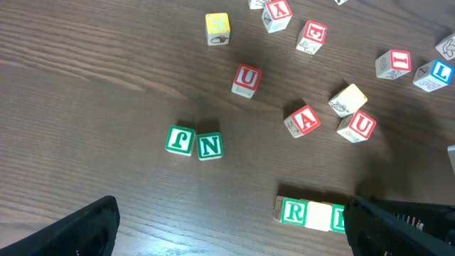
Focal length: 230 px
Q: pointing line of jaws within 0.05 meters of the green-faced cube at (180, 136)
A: No.
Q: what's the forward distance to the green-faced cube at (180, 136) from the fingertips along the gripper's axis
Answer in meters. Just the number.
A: 0.170
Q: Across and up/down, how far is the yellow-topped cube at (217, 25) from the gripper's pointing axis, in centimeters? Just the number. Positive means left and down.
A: (1.5, -6.0)
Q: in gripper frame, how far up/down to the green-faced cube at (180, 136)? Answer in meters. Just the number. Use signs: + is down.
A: 0.056
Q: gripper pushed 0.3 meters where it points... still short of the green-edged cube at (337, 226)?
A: No.
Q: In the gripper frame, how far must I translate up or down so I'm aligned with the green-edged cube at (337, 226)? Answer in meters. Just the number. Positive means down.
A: 0.149
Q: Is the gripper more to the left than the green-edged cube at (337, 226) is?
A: Yes.
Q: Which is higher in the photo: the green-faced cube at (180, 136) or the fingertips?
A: The green-faced cube at (180, 136).
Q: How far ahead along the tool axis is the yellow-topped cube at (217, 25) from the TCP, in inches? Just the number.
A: 10.4
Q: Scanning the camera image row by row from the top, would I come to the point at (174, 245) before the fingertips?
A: No.
